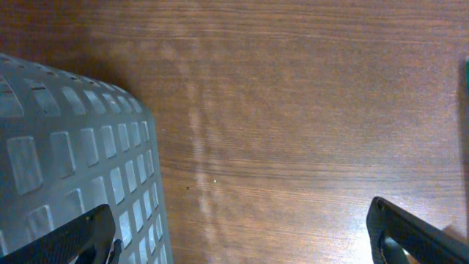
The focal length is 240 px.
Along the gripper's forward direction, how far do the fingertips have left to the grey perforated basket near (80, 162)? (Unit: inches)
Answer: Approx. 2.1 in
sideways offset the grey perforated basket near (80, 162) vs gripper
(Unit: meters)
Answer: Left by 0.096 m
